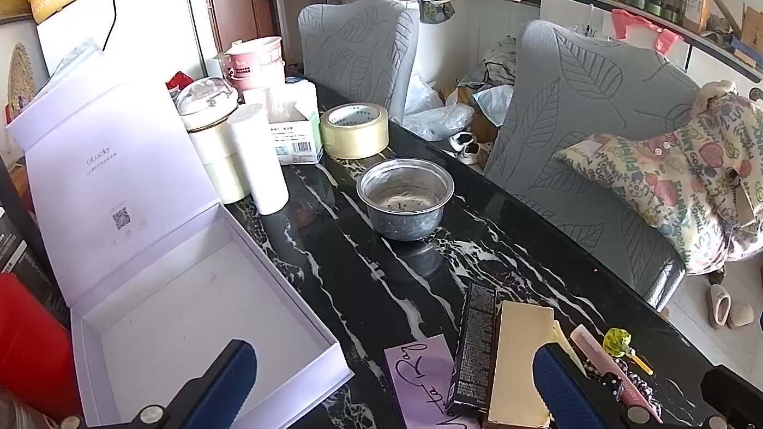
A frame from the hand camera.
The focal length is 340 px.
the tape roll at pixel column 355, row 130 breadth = 0.098 m
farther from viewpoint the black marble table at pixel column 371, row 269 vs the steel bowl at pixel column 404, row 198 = the steel bowl
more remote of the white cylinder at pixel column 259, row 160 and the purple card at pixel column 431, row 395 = the white cylinder
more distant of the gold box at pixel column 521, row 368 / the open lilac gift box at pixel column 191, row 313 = the open lilac gift box
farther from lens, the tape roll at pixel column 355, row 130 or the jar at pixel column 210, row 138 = the tape roll
